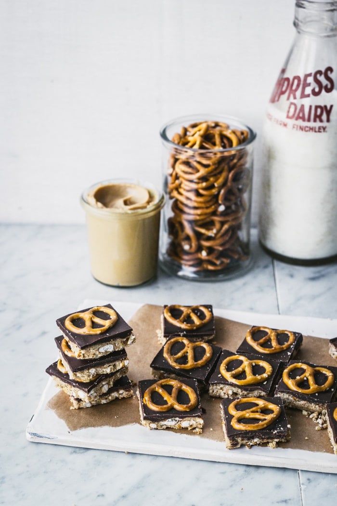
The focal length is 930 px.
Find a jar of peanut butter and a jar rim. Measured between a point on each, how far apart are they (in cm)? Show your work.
Jar of peanut butter: at (123, 231), depth ≈ 82.7 cm
Jar rim: at (206, 118), depth ≈ 87.7 cm
Gap across the image ≈ 13.2 cm
Depth gap = 87.7 - 82.7 = 5.0 cm
Total distance = √(gap across the image² + depth gap²) = √(13.2² + 5.0²) = 14.1 cm
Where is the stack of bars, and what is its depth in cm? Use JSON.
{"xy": [92, 356], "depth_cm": 71.5}
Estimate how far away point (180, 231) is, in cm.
85.7
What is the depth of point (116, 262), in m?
0.847
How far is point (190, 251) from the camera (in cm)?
85.8
